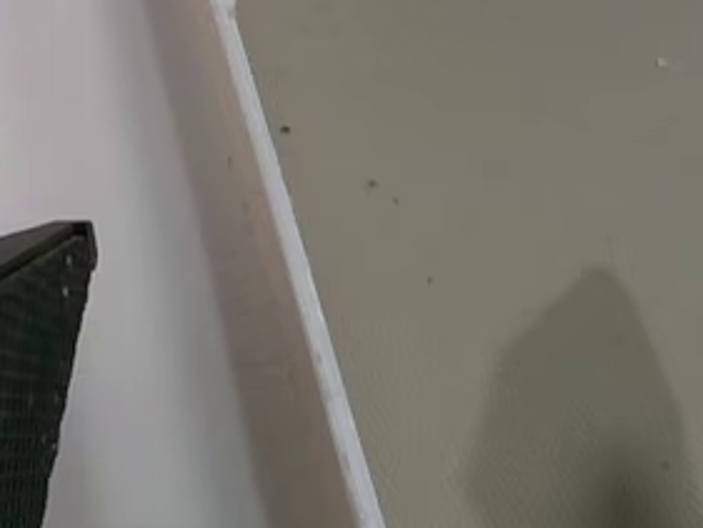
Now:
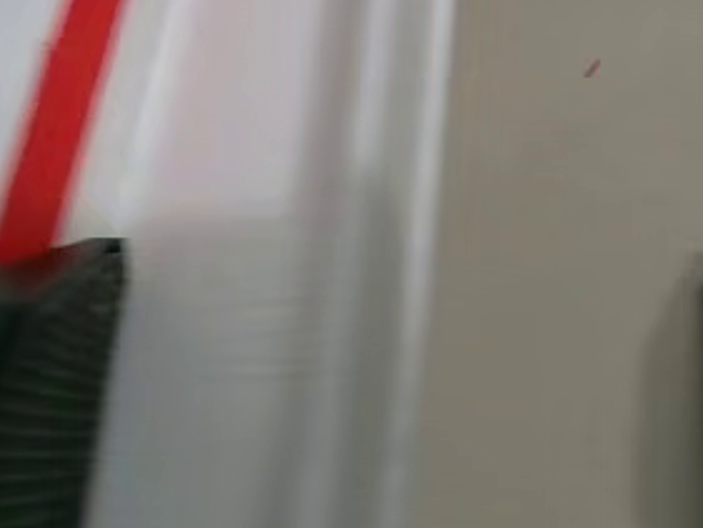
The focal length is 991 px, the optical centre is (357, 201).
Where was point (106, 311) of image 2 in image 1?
on the gripper
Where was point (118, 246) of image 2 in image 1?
on the gripper
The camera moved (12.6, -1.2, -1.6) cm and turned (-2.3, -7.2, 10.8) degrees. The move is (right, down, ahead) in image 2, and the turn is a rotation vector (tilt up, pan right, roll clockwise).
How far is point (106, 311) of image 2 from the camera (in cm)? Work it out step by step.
In image 1: it moves with the camera, so can't triangulate
Depth by eye ≈ 9.6 cm
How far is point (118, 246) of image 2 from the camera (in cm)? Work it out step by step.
In image 1: it moves with the camera, so can't triangulate
Depth by eye ≈ 10.2 cm
